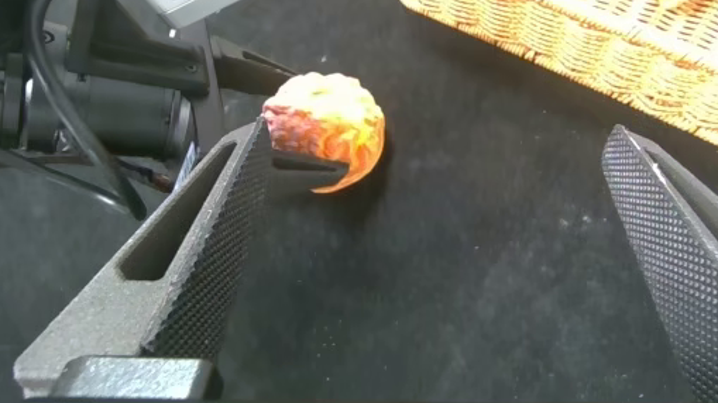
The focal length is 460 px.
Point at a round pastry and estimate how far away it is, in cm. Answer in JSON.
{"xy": [323, 114], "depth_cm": 26.8}
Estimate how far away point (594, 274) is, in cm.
25.6
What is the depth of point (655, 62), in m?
0.248
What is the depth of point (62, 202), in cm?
35.0
